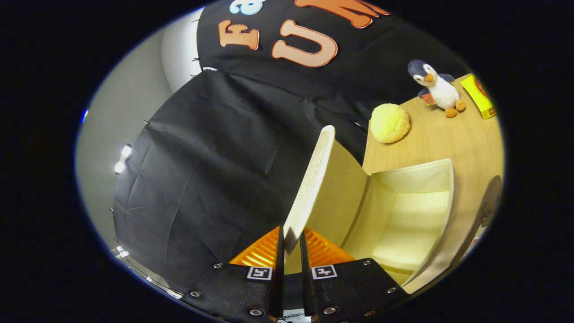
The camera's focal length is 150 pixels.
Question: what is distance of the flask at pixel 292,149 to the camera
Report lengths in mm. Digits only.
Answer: Not visible.

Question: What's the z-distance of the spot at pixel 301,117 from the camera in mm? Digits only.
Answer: 893

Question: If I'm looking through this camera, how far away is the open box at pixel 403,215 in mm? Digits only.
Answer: 287

